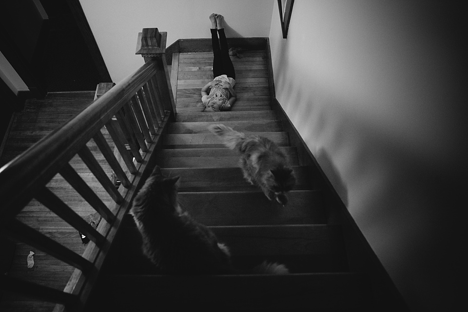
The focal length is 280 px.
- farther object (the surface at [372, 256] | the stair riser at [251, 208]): stair riser at [251, 208]
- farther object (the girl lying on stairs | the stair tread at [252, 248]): girl lying on stairs
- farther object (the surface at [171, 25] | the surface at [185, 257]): surface at [171, 25]
